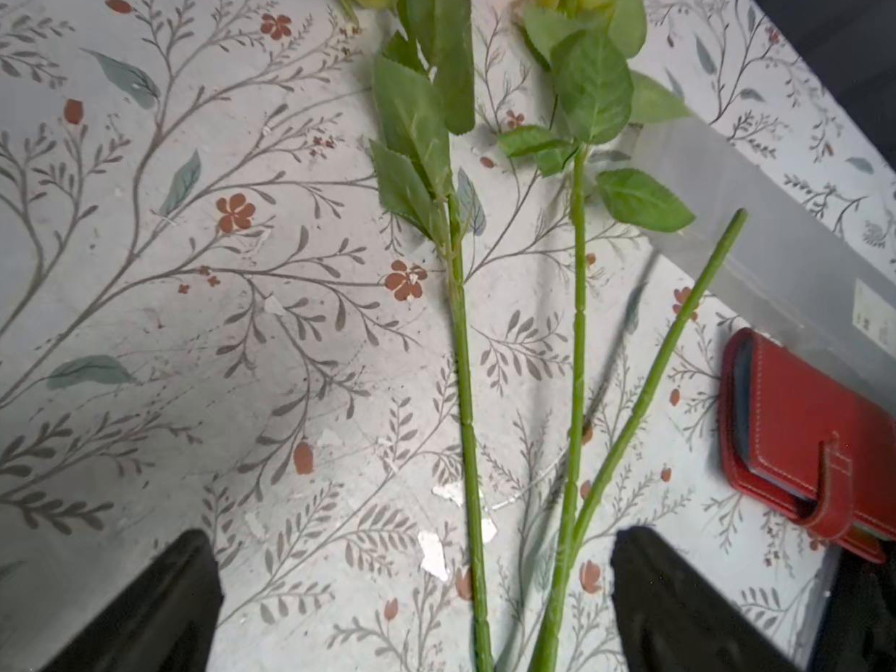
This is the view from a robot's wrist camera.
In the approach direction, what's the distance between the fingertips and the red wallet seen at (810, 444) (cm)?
Looks like 11.5 cm.
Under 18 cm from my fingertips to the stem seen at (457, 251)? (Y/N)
Y.
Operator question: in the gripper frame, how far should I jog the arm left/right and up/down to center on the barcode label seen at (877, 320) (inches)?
You'd move 10.4 in to the right and 2.2 in down.
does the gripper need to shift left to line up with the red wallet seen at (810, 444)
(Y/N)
N.
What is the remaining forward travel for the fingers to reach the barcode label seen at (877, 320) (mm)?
Roughly 171 mm.
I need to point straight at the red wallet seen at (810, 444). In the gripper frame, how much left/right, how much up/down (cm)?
The alignment correction needed for the red wallet seen at (810, 444) in the gripper's own frame is 19.5 cm to the right and 8.8 cm down.
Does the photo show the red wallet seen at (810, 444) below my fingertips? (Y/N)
N.
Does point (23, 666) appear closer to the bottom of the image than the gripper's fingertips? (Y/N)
Y.
